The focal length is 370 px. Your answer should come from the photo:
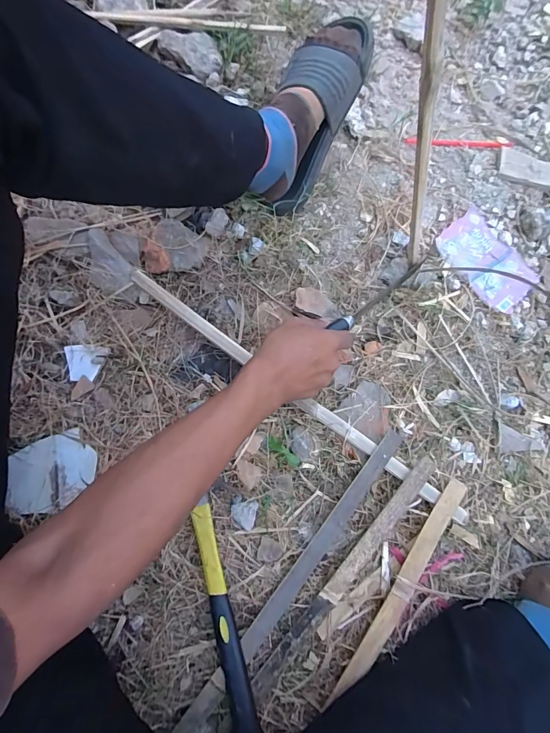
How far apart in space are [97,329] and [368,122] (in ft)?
1.805

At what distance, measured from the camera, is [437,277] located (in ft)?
1.845

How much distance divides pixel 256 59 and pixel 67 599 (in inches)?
30.59

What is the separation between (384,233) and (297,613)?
526 mm

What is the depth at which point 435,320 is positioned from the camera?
53.6 cm

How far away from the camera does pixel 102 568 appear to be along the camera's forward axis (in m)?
0.234

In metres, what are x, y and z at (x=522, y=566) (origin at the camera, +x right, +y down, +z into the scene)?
(0.297, 0.239, 0.447)

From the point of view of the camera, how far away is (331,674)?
15.68 inches

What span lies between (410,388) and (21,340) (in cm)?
52.0

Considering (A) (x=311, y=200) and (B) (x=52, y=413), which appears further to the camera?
(A) (x=311, y=200)

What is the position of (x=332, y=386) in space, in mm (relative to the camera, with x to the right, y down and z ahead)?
(75, 25, 484)

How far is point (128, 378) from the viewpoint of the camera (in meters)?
0.494

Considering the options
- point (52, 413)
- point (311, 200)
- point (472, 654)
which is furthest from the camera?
point (311, 200)

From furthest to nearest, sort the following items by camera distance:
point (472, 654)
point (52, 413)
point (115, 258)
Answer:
point (115, 258) → point (52, 413) → point (472, 654)

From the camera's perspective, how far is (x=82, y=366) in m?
0.492

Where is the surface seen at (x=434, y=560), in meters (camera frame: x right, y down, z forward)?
(0.187, 0.227, 0.436)

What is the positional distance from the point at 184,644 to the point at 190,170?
0.505m

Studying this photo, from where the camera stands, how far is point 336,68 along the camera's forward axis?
18.97 inches

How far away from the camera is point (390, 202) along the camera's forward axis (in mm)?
593

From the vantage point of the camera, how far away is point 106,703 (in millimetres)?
314

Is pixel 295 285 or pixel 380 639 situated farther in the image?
pixel 295 285

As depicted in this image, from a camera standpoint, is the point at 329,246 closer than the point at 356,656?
No

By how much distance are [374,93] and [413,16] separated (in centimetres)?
21.5
